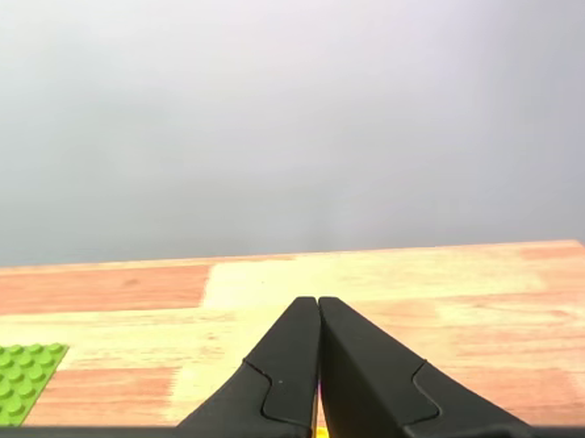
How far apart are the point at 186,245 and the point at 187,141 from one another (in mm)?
229

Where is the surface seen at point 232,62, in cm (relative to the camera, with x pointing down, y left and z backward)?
(-28.4, 11.1, -94.4)

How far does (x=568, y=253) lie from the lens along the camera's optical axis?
0.50m

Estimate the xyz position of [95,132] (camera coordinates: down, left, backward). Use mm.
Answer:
(-169, 385, -1000)

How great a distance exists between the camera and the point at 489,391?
0.34 m

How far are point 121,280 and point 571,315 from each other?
0.39 m

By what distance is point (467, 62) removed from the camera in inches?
36.79

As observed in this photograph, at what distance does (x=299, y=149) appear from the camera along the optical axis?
1.01m

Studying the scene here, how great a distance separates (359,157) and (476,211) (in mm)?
263

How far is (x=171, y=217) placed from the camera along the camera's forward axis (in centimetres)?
107.5

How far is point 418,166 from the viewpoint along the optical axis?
101.6 cm

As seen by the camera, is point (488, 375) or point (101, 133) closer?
point (488, 375)

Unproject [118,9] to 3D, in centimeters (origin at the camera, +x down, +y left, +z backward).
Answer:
(-37.0, 30.7, -90.8)

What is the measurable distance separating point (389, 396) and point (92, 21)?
3.286 ft

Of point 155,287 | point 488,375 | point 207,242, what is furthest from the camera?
point 207,242

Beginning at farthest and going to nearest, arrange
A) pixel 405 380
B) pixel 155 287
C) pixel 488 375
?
pixel 155 287, pixel 488 375, pixel 405 380

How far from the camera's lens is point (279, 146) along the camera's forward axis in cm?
100.7

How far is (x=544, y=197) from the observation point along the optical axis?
103.3 centimetres

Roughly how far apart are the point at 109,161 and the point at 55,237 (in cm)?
22.4

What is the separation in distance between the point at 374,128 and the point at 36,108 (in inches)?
25.50

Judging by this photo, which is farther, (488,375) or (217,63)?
(217,63)

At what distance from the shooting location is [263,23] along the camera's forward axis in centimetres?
91.5
